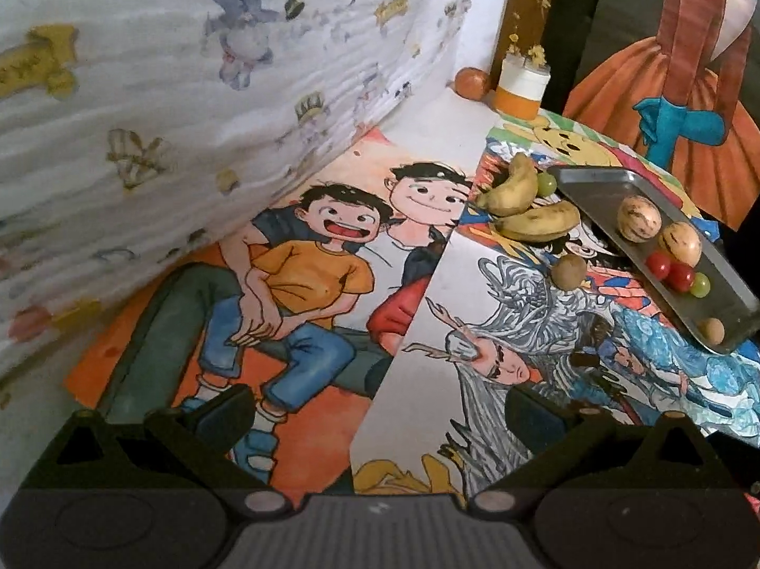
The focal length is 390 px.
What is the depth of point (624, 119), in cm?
71.3
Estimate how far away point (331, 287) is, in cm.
24.0
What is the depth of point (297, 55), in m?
0.197
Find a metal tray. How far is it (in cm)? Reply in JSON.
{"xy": [594, 189], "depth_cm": 42.1}
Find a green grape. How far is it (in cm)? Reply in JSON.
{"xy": [548, 185], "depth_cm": 37.5}
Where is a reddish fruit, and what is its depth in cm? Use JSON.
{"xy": [659, 261], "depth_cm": 29.9}
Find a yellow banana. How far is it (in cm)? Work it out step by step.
Position in the image: (545, 223)
Endpoints: (534, 208), (543, 242)
Size in the image = sqrt((543 - 534)^2 + (242 - 208)^2) = 35 px
Real size ≈ 2.8 cm
Distance = focal length * real size / size in the image = 390 * 2.8 / 35 = 31.2 cm
